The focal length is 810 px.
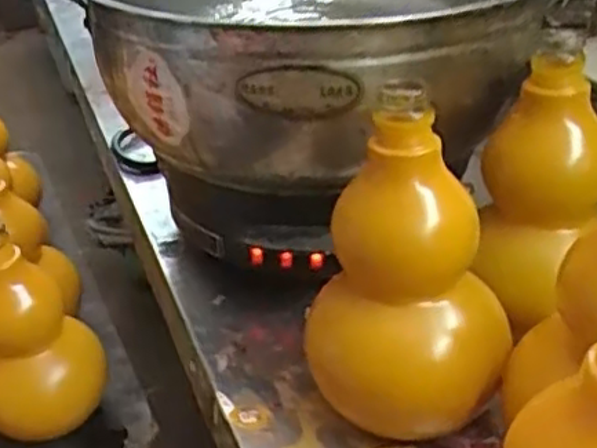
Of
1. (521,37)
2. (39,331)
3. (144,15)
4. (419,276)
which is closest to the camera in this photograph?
(419,276)

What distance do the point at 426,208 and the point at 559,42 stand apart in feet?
0.439

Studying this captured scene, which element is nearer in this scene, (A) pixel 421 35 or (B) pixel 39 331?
(A) pixel 421 35

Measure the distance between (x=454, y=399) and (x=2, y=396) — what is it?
35.0 cm

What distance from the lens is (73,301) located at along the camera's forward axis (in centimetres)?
66.9

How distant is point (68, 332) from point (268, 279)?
0.173 m

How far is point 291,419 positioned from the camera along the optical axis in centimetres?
44.0

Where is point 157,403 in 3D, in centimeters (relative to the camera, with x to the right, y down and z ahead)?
(-21.5, 27.4, 122.8)

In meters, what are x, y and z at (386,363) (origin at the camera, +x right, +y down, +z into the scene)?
(0.043, 0.068, 0.404)

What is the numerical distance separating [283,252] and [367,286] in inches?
4.56

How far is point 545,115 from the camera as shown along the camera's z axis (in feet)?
1.434

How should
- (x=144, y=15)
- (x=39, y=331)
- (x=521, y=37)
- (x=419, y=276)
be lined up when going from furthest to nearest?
1. (x=39, y=331)
2. (x=521, y=37)
3. (x=144, y=15)
4. (x=419, y=276)

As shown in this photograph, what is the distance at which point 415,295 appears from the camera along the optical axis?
0.397 metres

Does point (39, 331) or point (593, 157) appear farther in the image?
point (39, 331)

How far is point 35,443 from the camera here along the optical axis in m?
0.595

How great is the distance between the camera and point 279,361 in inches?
19.12

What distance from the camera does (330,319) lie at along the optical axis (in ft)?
1.373

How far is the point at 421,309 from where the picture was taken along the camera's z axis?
39.7cm

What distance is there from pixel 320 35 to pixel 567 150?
14.4 cm

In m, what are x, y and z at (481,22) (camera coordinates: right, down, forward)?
(0.096, -0.107, 0.441)

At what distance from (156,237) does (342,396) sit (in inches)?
9.74

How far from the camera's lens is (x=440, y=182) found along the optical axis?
15.01 inches

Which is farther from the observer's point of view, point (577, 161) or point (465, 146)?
point (465, 146)
